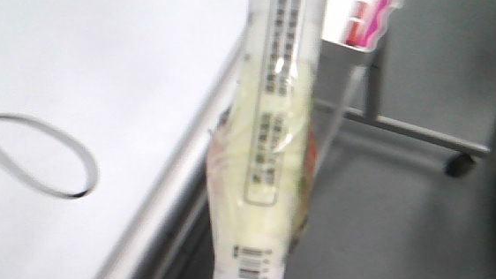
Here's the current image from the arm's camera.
Is the caster wheel small enough across to fit a 10 cm opening?
A: No B: Yes
B: Yes
What's the z-distance of the caster wheel from the camera?
A: 114 cm B: 172 cm C: 76 cm D: 259 cm
A: 114 cm
How far are the white marker at pixel column 259, row 220 and the caster wheel at pixel column 457, row 161 from each other?
A: 83 cm B: 121 cm
B: 121 cm
